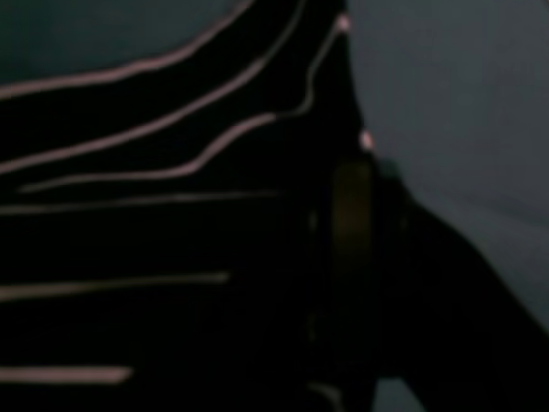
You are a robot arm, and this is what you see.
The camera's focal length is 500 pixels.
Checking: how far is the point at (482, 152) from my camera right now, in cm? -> 22.0 centimeters
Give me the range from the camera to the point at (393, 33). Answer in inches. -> 8.7 inches
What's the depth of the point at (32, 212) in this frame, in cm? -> 18.1 centimeters
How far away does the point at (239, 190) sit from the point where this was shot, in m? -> 0.188 meters
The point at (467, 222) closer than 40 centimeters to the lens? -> yes
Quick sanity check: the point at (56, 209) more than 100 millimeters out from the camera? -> yes
